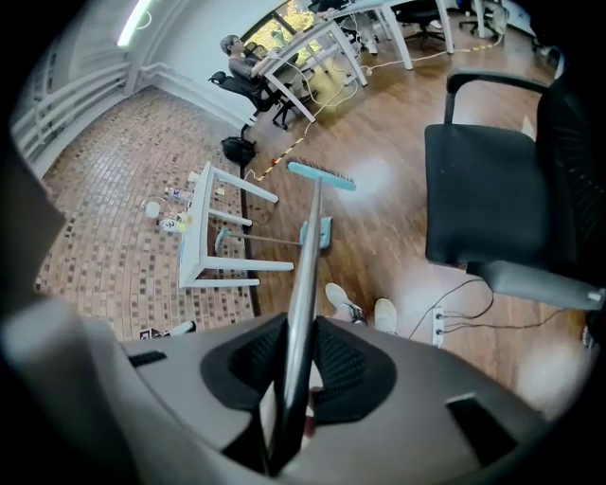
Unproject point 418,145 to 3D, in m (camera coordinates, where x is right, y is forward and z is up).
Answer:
(0.769, 0.682, 0.626)

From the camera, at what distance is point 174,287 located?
2.903 ft

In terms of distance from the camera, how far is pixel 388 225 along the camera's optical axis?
2.557 feet

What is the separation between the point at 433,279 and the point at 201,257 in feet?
3.977

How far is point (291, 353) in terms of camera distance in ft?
0.275

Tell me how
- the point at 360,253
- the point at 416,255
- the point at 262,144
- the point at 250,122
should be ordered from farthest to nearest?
1. the point at 250,122
2. the point at 262,144
3. the point at 360,253
4. the point at 416,255

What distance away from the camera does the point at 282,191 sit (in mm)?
1457

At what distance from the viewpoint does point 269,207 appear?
1555 millimetres

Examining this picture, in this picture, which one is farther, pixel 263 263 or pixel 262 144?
pixel 262 144

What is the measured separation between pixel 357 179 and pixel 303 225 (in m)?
0.562

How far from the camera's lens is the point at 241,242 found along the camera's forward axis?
5.216 feet

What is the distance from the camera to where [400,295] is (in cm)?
67.7

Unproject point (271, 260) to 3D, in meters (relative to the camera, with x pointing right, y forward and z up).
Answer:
(-0.310, 1.391, -0.206)

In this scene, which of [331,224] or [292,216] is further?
[292,216]

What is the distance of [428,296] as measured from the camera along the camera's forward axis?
1.896 ft

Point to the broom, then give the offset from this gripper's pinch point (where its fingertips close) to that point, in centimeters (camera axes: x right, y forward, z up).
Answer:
(306, 255), offset (1.1, 3.3, 3.8)

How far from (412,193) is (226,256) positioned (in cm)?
164.9

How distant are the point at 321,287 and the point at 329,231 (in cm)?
40.9
